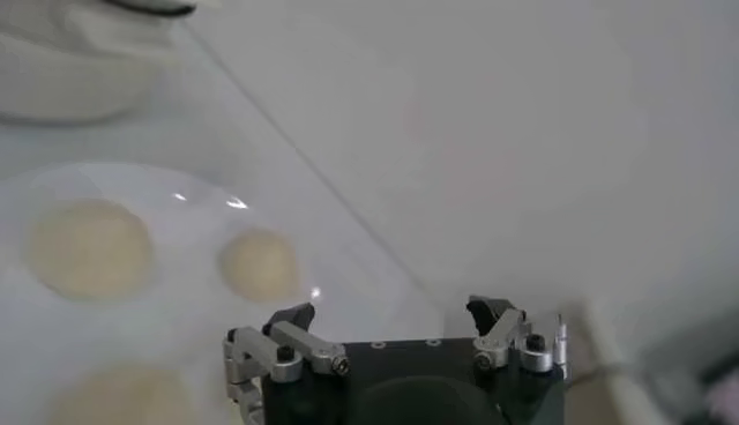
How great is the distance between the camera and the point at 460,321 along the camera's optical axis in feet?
2.23

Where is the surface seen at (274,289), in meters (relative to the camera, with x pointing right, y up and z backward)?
(-0.112, -0.079, -0.431)

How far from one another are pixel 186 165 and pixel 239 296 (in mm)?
186

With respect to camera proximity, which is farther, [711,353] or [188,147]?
[711,353]

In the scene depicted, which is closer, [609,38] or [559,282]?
[609,38]

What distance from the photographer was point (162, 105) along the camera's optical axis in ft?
1.64

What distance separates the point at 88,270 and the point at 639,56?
0.62 metres

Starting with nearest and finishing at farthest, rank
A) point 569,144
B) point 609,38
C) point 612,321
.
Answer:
1. point 609,38
2. point 569,144
3. point 612,321

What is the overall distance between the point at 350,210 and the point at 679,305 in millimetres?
522

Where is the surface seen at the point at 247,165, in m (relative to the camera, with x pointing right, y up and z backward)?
(-0.183, 0.079, -0.553)

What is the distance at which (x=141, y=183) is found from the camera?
37.4 cm

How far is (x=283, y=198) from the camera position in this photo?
1.860 ft

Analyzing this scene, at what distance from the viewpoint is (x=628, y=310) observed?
569 mm

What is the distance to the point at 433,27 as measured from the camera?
533mm

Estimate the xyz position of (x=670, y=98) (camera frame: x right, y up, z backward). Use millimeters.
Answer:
(369, 150, -467)

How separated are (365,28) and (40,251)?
19.02 inches

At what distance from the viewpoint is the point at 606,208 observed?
1.750 feet

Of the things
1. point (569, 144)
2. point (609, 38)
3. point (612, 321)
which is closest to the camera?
point (609, 38)

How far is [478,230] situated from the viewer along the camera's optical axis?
0.61 meters

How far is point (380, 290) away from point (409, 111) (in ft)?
0.92

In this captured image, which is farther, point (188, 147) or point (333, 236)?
point (333, 236)

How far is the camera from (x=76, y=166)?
32.7 centimetres

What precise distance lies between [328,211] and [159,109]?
0.28m
